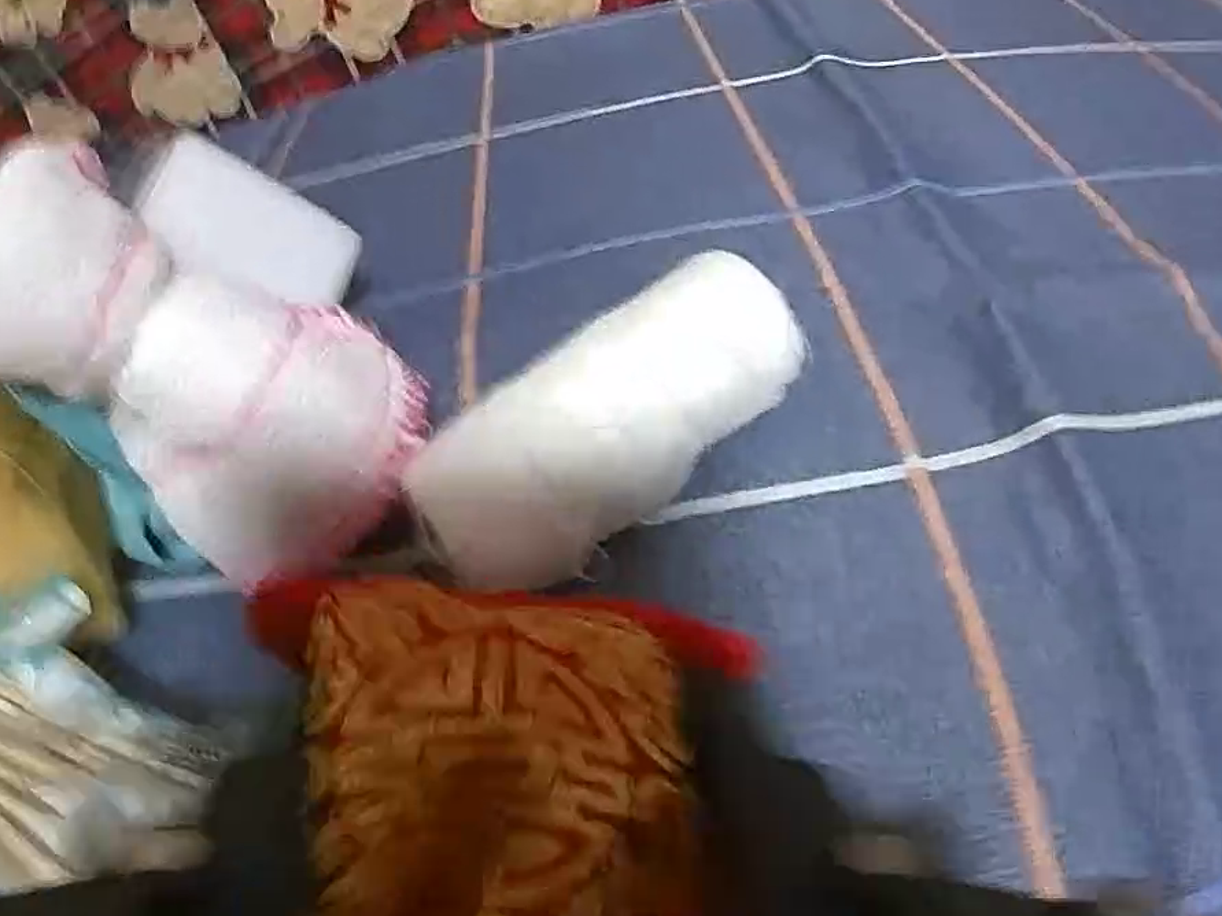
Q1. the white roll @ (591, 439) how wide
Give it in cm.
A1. 3.3cm.

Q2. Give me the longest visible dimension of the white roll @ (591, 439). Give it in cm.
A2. 7.6cm.

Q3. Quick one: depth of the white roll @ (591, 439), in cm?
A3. 13.6cm.

